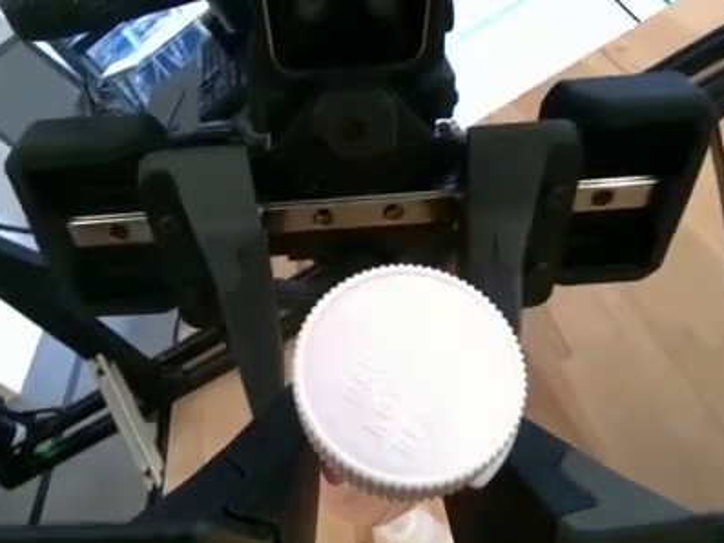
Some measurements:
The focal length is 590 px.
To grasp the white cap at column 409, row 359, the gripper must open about 2.7 cm.
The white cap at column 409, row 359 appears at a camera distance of 6.9 cm.
